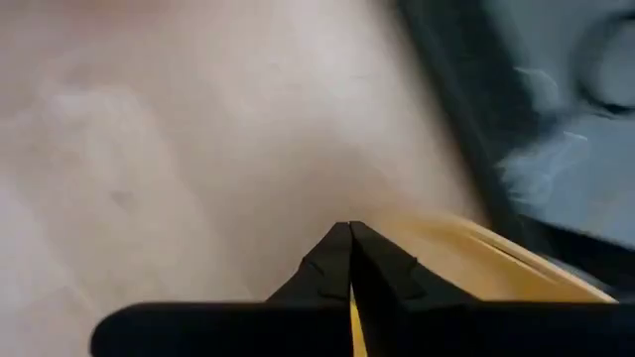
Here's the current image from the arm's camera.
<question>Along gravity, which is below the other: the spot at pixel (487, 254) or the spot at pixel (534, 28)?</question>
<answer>The spot at pixel (534, 28) is lower.</answer>
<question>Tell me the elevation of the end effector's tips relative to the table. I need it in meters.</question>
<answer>The drop is 0.083 m.</answer>
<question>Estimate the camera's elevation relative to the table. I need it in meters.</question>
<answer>It's 0.190 m up.</answer>
